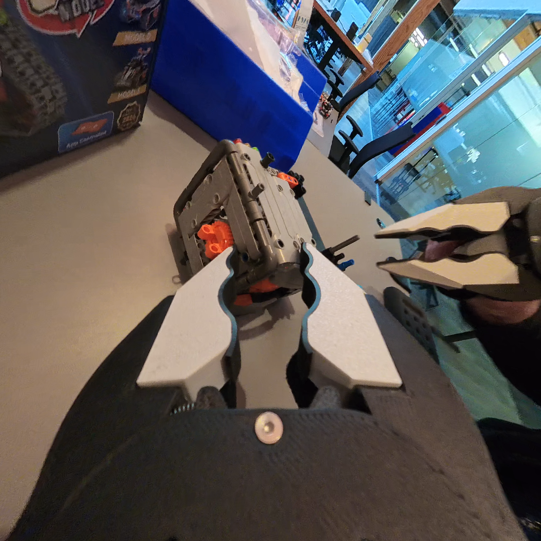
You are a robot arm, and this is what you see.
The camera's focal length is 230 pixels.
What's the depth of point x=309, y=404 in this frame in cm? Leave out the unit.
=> 20.6
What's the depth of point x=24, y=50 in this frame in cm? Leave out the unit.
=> 11.4
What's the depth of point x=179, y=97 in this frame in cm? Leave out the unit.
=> 27.6
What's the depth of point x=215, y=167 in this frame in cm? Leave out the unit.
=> 15.6
